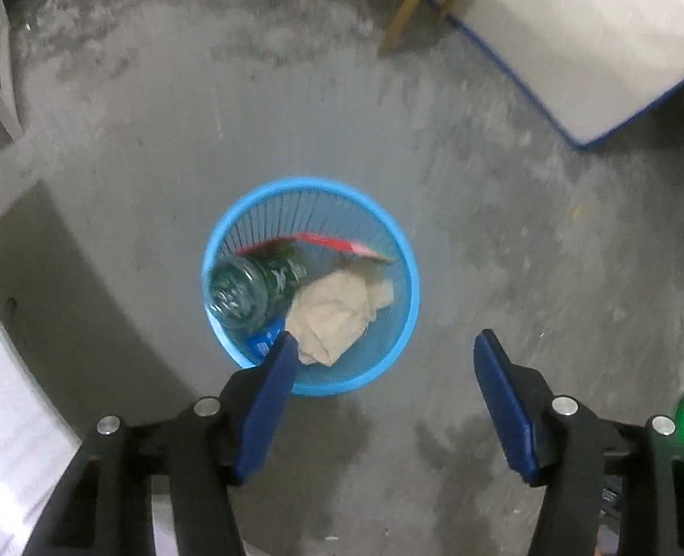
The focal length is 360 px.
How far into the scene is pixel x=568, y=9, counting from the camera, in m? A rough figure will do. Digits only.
0.66
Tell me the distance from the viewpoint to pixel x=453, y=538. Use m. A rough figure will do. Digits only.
0.56
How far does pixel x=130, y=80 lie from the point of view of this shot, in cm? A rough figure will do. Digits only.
61
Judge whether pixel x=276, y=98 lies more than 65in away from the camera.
no
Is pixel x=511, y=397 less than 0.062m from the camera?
no
